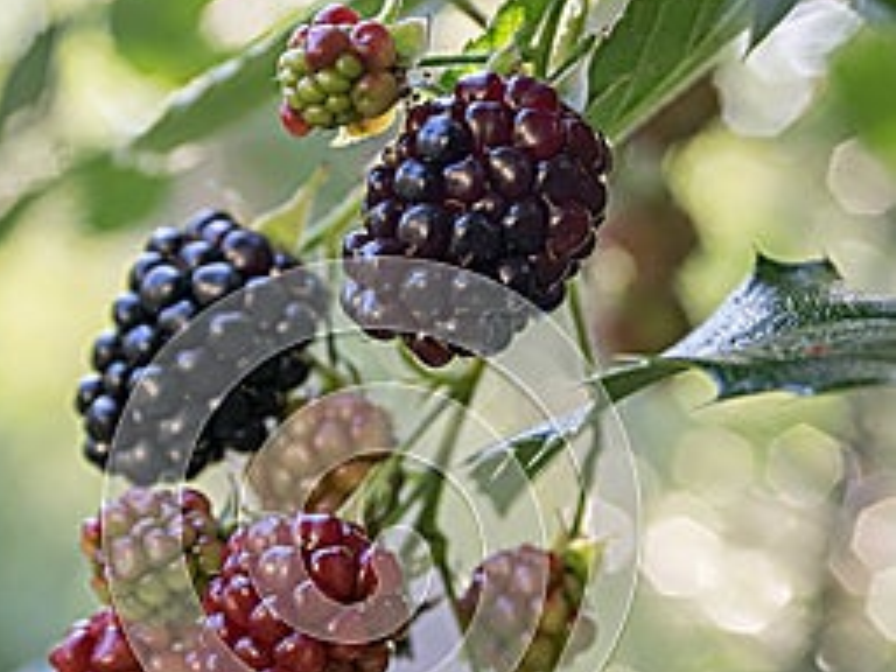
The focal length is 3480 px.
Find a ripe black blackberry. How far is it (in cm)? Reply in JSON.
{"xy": [474, 218], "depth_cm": 24.9}
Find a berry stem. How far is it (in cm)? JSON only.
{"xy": [596, 421], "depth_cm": 27.0}
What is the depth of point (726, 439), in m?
0.524
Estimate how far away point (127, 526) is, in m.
0.270
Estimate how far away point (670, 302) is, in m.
0.425
